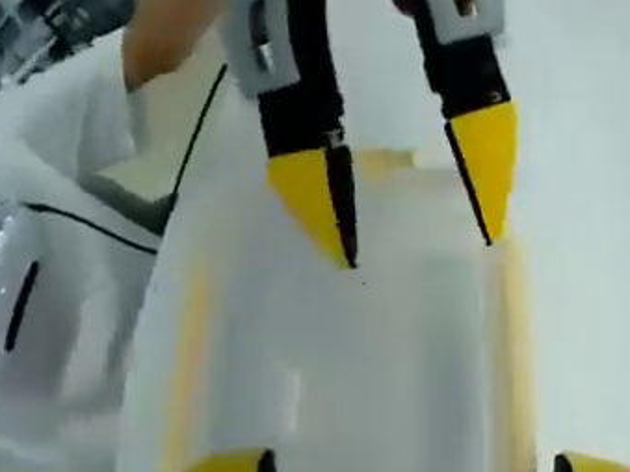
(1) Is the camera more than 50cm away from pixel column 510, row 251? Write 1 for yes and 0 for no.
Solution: 0
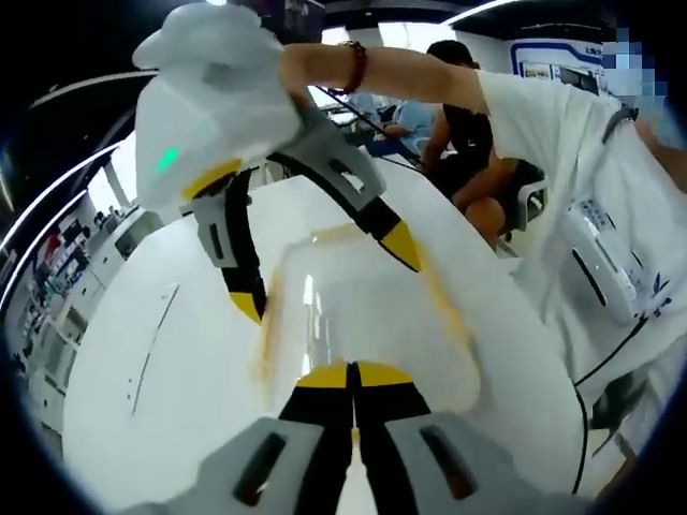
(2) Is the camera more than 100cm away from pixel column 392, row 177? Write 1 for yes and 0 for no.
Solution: 0
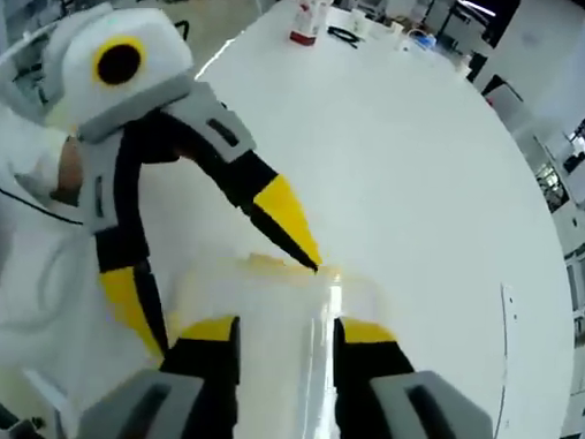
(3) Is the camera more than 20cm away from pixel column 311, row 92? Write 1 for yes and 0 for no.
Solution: 1
